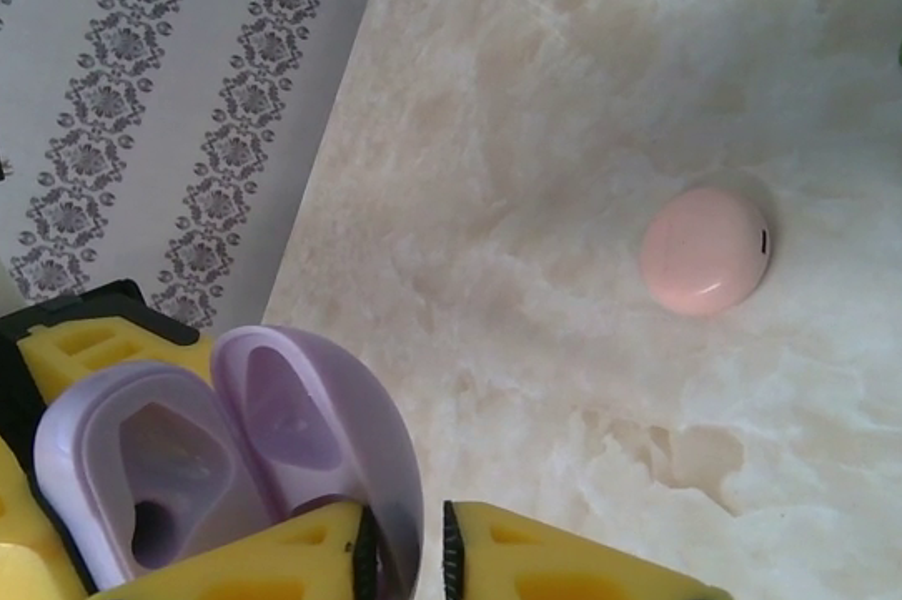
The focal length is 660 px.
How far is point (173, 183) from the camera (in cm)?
68.0
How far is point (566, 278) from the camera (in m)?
0.322
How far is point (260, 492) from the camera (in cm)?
10.0
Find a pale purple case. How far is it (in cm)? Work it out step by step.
Position in the image: (162, 469)
Edge pixels: (37, 435), (421, 492)
Apparent span = √((421 - 37)² + (492 - 435)²) = 388 px
Real span ≈ 5.3 cm
Distance = focal length × real span / apparent span = 660 × 5.3 / 388 = 9.0 cm
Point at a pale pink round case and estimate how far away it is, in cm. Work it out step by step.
Position in the image: (704, 253)
Edge pixels: (690, 314), (721, 190)
Apparent span = √((721 - 690)² + (314 - 190)²) = 128 px
Real span ≈ 4.7 cm
Distance = focal length × real span / apparent span = 660 × 4.7 / 128 = 24.2 cm
